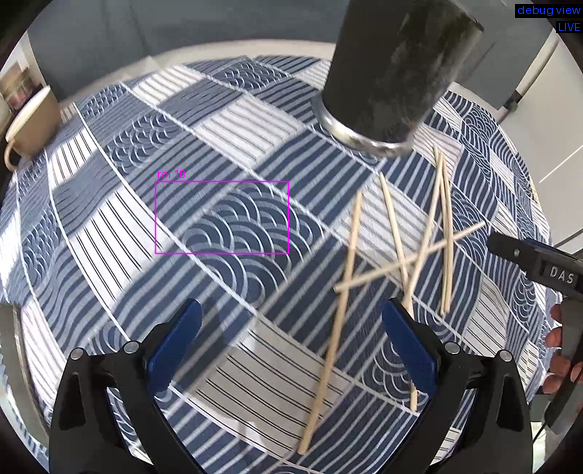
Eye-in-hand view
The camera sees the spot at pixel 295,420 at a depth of 103 mm.
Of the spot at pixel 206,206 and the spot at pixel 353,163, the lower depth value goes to the spot at pixel 206,206.
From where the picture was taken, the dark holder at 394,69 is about 119 mm away.
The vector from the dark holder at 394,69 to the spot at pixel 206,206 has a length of 174 mm.
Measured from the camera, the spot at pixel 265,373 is 113 mm away.
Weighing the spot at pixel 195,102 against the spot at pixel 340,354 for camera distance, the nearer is the spot at pixel 340,354.
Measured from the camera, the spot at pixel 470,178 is 208 mm away.
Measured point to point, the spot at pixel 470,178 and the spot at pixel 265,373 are 304 mm apart.
